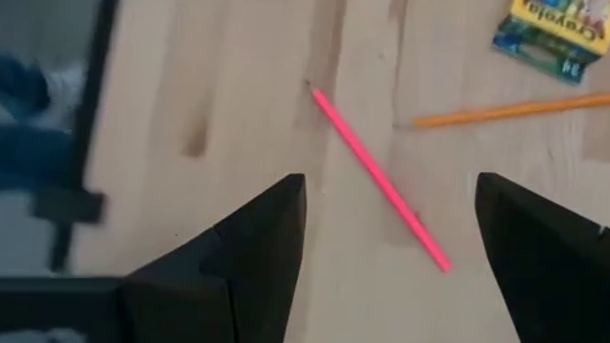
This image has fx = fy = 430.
**Specify the displacement of the fingertips to the crayon box at 556,29, resolved along the gripper's left-right, up-down and forward-back axes.
(a) right 133mm, then up 8mm, then forward 202mm
(b) left 133mm, then up 8mm, then forward 202mm**
a

**Give me the side offset to the orange pencil, measured from the fingertips.
(a) right 80mm
(b) left 80mm**
a

**Question for the scene: gripper goes 100mm ahead in its facing direction — is the orange pencil still beyond it?
(a) Yes
(b) No**
a

